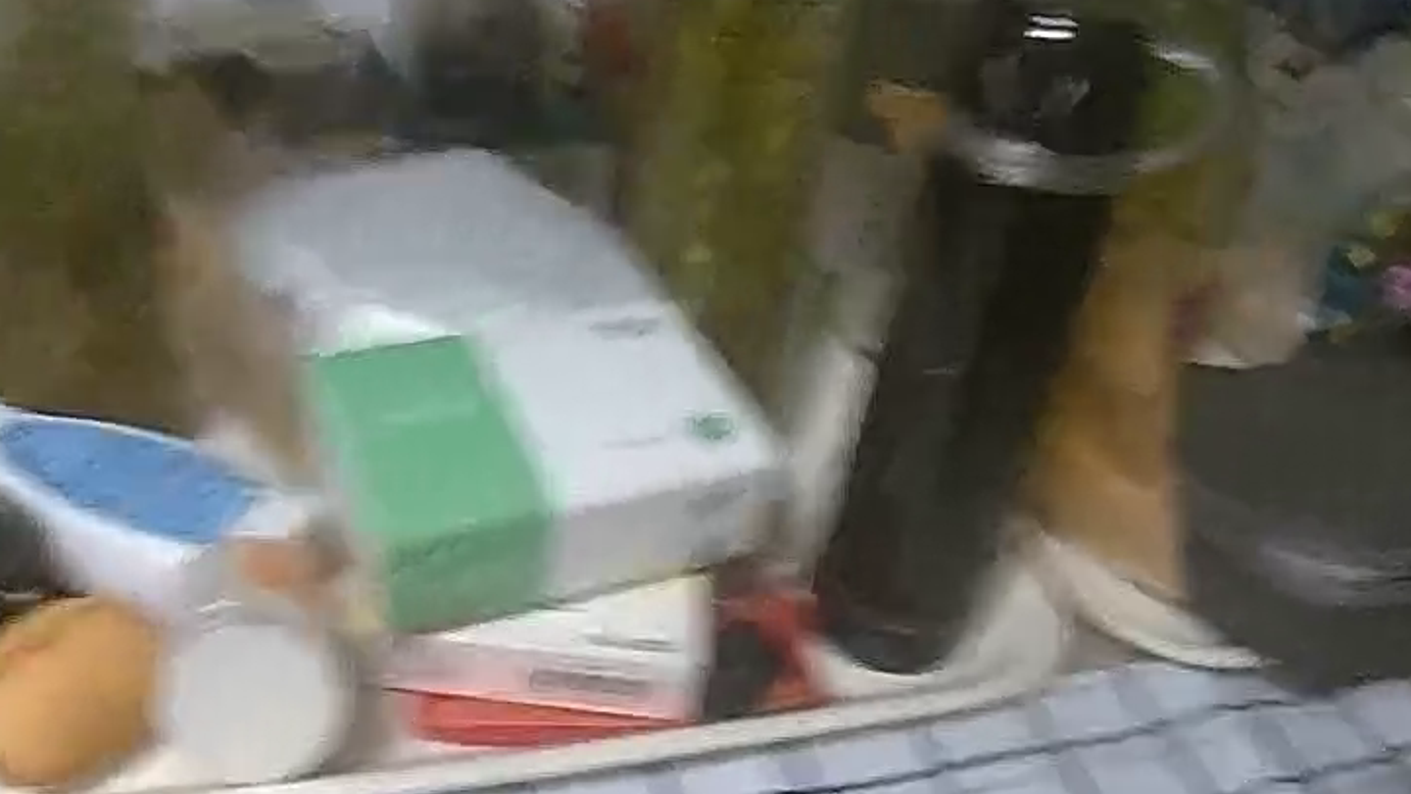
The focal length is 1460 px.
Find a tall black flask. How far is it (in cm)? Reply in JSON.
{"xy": [1027, 173], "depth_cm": 41.2}
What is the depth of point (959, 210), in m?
0.428
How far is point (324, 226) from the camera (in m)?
0.545
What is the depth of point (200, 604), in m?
0.405
